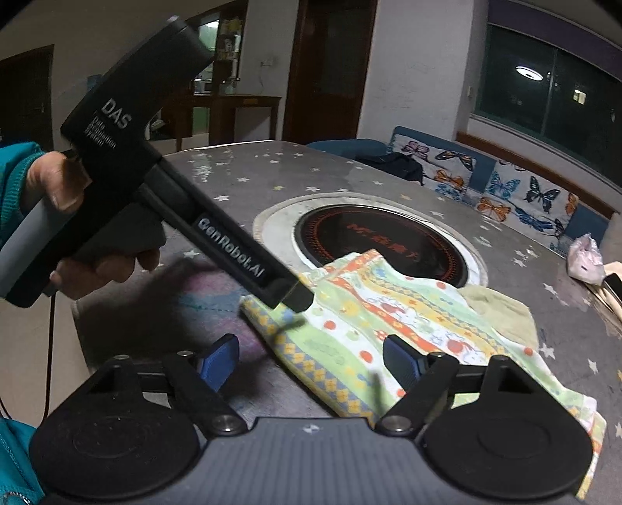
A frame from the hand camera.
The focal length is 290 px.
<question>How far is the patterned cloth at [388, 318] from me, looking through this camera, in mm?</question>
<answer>Depth: 218 mm.</answer>
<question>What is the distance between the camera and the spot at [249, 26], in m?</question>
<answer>It's roughly 2.360 m from the lens.</answer>
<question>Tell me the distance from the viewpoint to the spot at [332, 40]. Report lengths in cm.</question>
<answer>Somewhere near 214.3 cm.</answer>
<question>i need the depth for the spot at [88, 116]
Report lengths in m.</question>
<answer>Somewhere near 0.082 m.</answer>
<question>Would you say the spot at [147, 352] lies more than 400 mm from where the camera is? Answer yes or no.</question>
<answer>no</answer>
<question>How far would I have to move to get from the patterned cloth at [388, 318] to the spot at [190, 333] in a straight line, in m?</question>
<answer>approx 0.155 m</answer>
